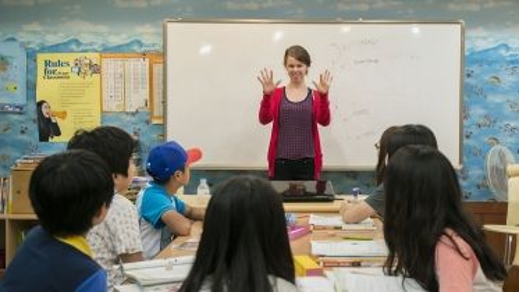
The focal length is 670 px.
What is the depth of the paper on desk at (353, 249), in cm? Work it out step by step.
Endpoints: (310, 248), (387, 248)
Real span: about 26.3 cm
Span in the image = 387 - 310 = 77 px
Depth = focal length * real span / span in the image = 670 * 26.3 / 77 = 228.8 cm
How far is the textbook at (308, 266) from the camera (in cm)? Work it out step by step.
Endpoints: (294, 267), (321, 267)
Real span: about 8.1 cm
Span in the image = 321 - 294 = 27 px
Depth = focal length * real span / span in the image = 670 * 8.1 / 27 = 201.0 cm
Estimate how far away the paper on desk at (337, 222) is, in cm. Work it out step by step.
Endpoints: (308, 219), (375, 226)
Real span: about 28.4 cm
Span in the image = sqrt((375 - 308)^2 + (226 - 219)^2) = 67 px
Depth = focal length * real span / span in the image = 670 * 28.4 / 67 = 284.0 cm
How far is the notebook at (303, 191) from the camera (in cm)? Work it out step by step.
Endpoints: (276, 190), (334, 190)
Real span: about 29.0 cm
Span in the image = 334 - 276 = 58 px
Depth = focal length * real span / span in the image = 670 * 29.0 / 58 = 335.0 cm
